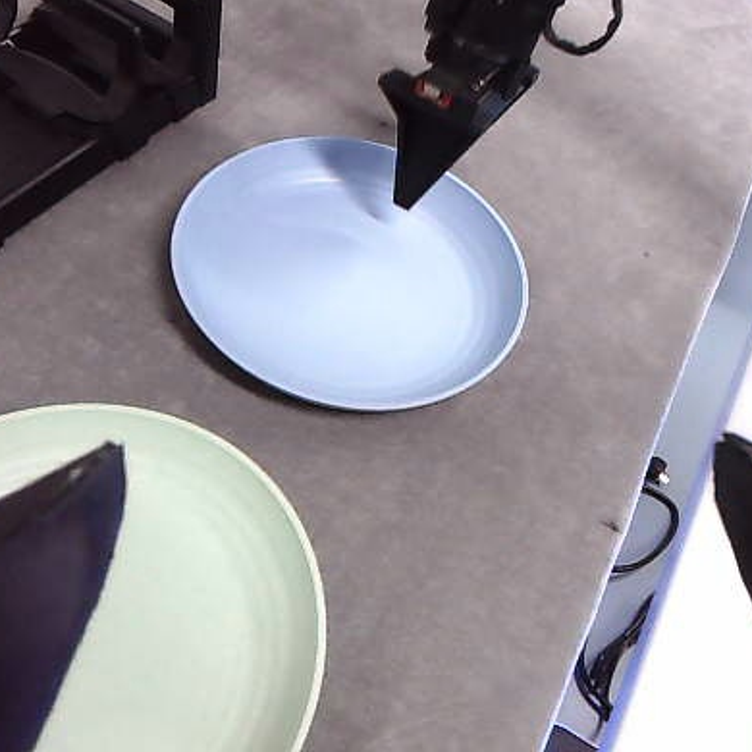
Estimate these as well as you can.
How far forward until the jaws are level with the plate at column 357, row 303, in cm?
34.6 centimeters
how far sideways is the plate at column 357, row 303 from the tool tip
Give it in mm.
left 36 millimeters
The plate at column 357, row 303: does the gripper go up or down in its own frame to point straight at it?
down
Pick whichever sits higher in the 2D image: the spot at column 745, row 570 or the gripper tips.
the gripper tips
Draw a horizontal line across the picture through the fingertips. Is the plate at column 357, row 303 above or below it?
above
